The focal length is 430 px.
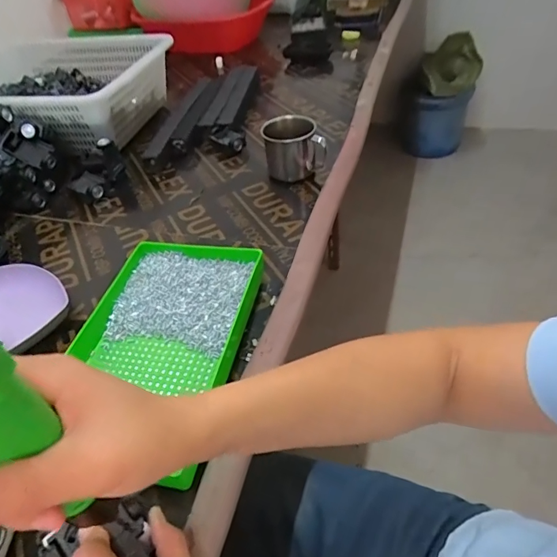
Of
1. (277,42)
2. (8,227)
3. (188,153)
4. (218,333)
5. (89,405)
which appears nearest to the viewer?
(89,405)

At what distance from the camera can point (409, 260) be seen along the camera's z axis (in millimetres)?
1542

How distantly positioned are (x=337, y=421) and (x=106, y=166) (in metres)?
0.550

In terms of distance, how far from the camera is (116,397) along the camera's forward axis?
0.211 m

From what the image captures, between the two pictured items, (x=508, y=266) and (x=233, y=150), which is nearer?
(x=233, y=150)

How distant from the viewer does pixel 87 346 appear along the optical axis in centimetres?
43.0

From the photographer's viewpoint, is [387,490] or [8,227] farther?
[8,227]

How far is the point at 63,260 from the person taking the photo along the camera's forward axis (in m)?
0.558

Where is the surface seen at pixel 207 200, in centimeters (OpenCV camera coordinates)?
(-10.0, -11.1, 61.7)

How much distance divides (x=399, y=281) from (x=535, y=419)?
1.311 m

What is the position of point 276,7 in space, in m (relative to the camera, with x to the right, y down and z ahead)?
(-0.006, -0.807, 1.298)

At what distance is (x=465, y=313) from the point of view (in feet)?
5.275

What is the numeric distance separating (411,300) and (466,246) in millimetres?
268

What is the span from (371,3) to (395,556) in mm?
1254

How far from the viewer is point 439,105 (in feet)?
6.559

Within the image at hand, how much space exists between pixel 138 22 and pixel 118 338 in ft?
3.591

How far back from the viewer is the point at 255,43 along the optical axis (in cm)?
104.8

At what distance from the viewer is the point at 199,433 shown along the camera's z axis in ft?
0.751

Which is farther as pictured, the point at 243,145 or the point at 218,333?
the point at 243,145

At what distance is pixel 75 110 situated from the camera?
2.175ft

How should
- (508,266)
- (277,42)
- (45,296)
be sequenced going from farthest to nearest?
(508,266) → (277,42) → (45,296)

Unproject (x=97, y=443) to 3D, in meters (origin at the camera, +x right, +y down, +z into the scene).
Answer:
(-0.079, 0.072, 0.189)

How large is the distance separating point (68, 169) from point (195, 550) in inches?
26.18
